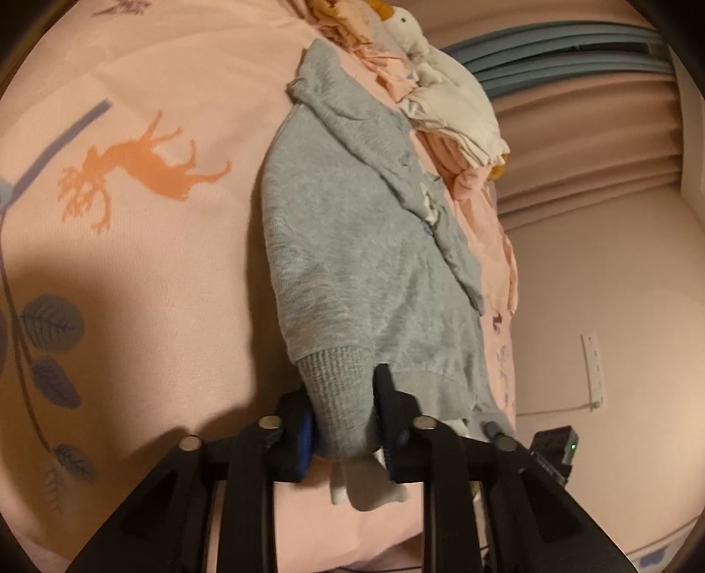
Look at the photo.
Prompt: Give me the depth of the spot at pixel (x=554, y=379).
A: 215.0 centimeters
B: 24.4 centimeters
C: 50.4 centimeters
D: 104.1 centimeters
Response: D: 104.1 centimeters

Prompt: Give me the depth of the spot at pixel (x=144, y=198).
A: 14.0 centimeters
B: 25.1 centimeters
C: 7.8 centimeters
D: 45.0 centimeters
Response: C: 7.8 centimeters

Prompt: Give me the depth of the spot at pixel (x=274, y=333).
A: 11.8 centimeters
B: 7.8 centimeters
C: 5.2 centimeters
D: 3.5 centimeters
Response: A: 11.8 centimeters

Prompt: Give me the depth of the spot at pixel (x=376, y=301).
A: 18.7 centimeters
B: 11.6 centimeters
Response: A: 18.7 centimeters

